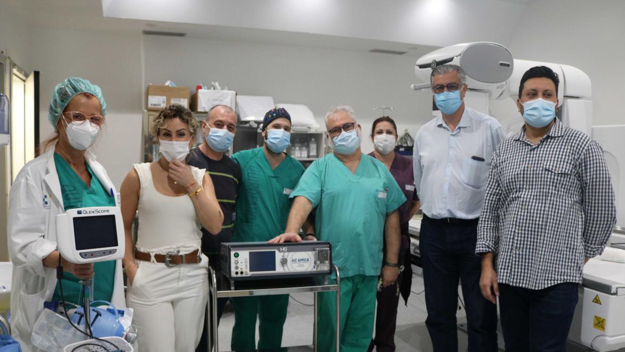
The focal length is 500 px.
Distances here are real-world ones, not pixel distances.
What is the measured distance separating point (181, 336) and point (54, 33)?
14.4 feet

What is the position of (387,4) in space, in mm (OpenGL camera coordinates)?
(804, 1839, -5417)

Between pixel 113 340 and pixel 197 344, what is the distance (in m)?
0.68

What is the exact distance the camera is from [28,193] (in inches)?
62.6

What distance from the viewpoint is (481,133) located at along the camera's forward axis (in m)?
2.37

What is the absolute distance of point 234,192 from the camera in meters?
2.48

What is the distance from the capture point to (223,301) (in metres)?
2.55

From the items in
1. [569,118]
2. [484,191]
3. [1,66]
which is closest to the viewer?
[484,191]

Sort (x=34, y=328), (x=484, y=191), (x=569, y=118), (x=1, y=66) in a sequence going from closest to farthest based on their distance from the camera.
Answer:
(x=34, y=328)
(x=484, y=191)
(x=569, y=118)
(x=1, y=66)

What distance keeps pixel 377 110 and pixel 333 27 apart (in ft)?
4.61

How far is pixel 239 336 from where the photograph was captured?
2566 mm

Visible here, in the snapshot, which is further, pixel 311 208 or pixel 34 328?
pixel 311 208

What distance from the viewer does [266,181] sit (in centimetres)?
252

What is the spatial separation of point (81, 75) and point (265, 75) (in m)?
1.96

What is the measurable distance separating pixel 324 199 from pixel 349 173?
0.17m

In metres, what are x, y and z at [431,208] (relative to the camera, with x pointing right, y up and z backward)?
(0.56, -0.15, -2.38)

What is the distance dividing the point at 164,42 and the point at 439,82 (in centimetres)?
392

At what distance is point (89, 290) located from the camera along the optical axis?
1566mm

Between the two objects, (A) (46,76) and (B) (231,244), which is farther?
(A) (46,76)

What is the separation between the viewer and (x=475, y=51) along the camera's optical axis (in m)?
2.58

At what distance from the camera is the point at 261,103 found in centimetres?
528

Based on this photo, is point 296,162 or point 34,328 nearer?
point 34,328

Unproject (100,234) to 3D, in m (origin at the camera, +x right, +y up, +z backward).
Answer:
(-0.61, -0.17, -1.46)
